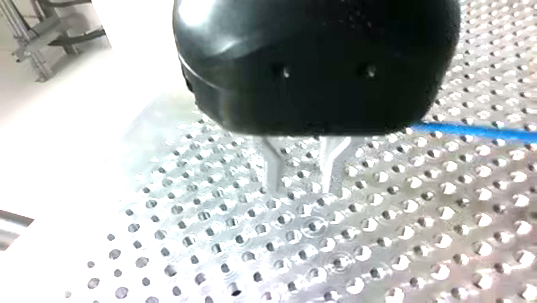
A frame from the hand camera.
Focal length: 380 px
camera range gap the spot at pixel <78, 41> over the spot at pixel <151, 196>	1.61 m.
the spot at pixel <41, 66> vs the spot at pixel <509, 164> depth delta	1.51 m.
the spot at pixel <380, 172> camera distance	0.26 m.
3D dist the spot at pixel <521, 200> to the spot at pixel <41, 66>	2.01 m.
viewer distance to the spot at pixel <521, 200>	0.23 m.
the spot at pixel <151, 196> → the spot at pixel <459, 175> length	0.20 m.
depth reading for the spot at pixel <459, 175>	0.25 m.
